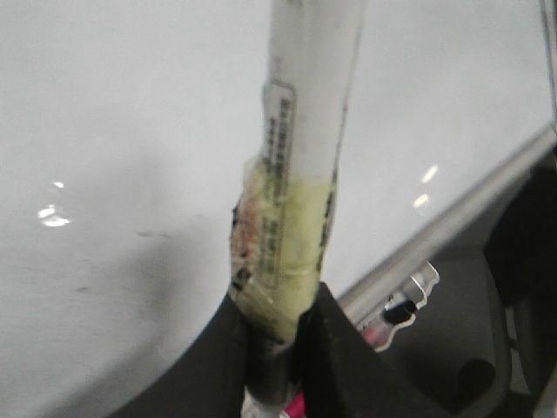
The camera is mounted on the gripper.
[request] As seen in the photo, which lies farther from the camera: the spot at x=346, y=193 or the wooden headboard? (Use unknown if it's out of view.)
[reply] unknown
